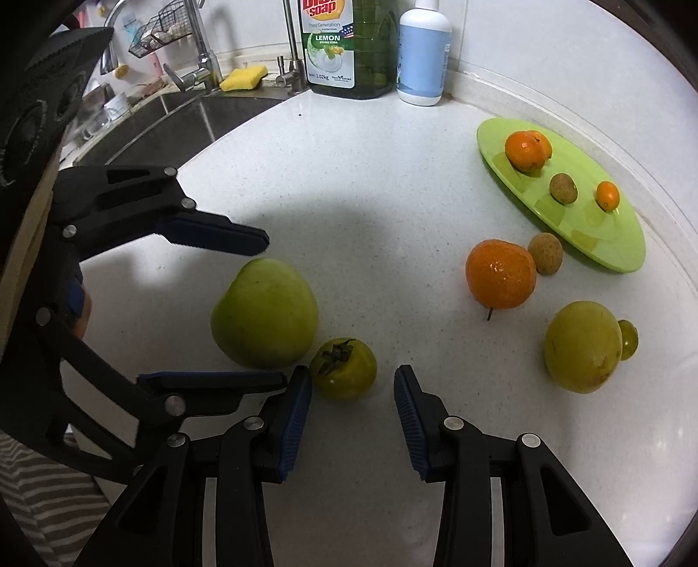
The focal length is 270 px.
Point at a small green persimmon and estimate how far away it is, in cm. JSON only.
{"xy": [345, 369], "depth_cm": 10.9}
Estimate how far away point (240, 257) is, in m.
0.16
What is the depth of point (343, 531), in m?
0.09
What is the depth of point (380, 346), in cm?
13.7
